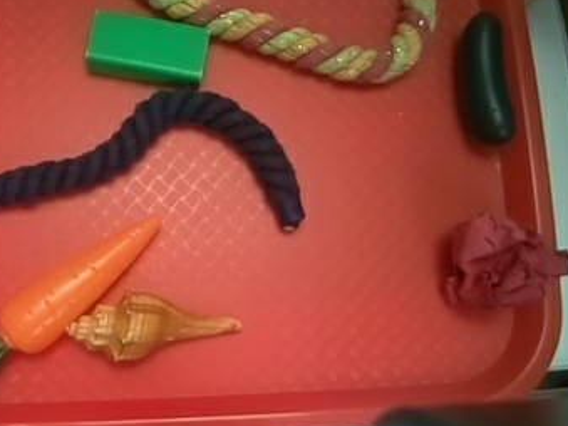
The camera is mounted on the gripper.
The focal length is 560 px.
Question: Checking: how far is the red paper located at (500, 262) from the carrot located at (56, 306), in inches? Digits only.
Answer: 8.5

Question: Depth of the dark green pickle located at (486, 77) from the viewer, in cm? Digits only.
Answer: 32.5

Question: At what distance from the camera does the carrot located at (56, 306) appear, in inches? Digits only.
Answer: 9.6

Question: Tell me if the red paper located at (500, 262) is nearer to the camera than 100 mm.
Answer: no

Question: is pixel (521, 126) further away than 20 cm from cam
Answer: yes

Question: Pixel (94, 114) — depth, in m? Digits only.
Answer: 0.290

